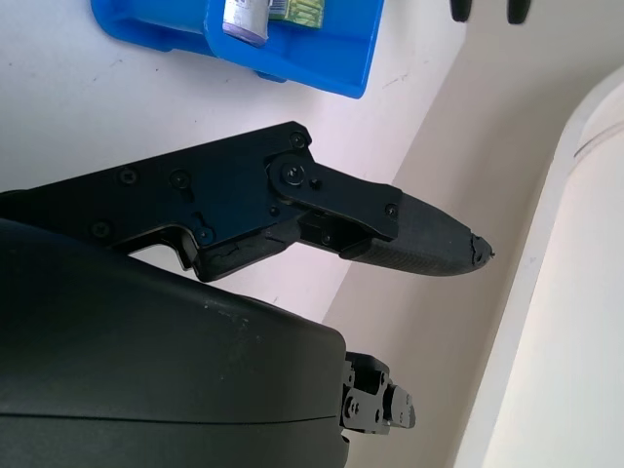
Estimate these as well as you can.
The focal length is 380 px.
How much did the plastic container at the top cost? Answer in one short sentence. The photo doesn't show what the container cost, so I can't tell.
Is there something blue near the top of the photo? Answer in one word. Yes
Pixel column 226, row 220 closer than the tray at column 336, row 59? Return a boolean. true
The tray at column 336, row 59 is how far from pixel column 226, row 220? Straight line: 22.8 cm.
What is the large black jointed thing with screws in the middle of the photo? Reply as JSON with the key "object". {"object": "robot gripper finger"}
